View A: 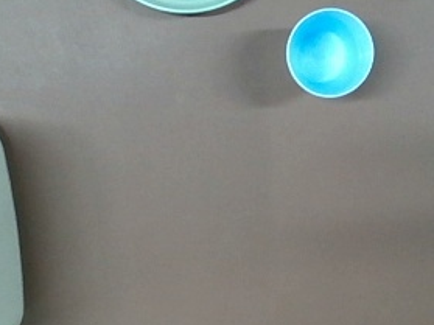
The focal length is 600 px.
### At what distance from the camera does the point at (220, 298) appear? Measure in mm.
657 millimetres

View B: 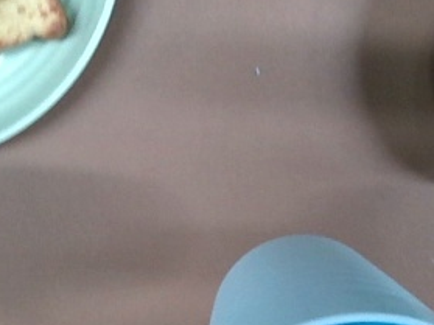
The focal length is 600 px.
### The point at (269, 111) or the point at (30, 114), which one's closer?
The point at (30, 114)

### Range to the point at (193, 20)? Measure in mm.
286 millimetres

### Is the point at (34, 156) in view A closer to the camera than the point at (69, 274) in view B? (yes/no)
No

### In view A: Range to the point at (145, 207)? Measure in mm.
646 millimetres

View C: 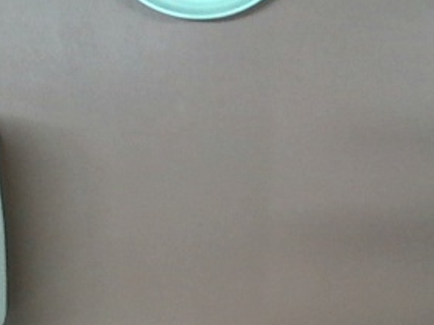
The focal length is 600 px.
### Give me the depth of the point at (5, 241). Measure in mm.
632 millimetres

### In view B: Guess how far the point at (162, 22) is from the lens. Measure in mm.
284 millimetres

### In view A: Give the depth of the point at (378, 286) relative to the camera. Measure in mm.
648 millimetres

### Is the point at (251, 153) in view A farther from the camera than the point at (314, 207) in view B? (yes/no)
Yes

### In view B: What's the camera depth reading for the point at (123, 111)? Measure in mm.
290 millimetres

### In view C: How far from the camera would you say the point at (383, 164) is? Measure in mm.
593 millimetres

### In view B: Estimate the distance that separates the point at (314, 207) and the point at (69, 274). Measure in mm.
130 millimetres

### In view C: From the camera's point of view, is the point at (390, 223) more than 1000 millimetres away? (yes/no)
No

